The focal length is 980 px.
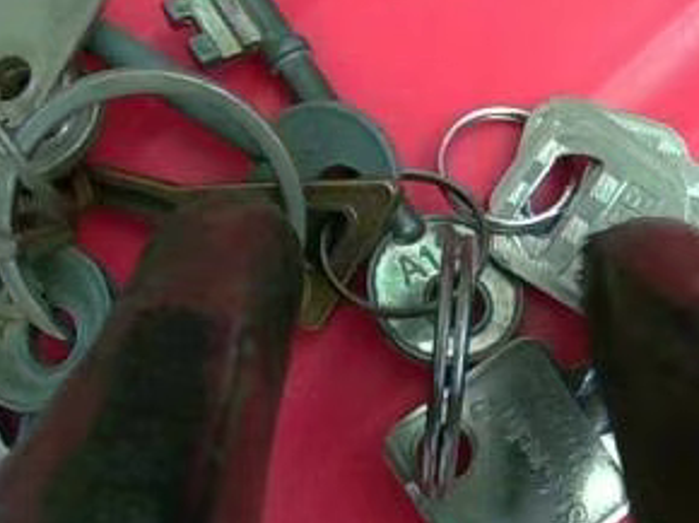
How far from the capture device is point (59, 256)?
11.2 cm

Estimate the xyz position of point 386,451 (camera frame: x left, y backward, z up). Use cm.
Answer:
(-0.4, -10.9, -2.1)

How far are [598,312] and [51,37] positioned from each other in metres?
0.065

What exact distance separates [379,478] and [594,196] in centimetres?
4.1

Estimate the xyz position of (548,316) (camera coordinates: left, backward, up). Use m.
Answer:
(-0.023, -0.113, -0.006)

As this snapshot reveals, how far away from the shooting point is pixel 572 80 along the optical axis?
0.395 ft

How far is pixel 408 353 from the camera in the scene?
0.367 feet

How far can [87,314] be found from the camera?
11.2cm

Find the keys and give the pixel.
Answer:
[177, 194]

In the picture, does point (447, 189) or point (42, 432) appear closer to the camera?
point (42, 432)

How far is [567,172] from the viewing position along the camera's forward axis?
11.5 centimetres

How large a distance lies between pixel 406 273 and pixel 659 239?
0.030m

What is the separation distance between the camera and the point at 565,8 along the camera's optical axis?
0.122 m

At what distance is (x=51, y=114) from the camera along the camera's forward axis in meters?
0.104

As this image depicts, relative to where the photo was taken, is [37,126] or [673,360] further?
[37,126]

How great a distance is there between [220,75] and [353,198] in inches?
1.06

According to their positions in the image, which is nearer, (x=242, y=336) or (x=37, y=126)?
(x=242, y=336)

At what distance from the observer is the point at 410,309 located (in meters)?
0.108
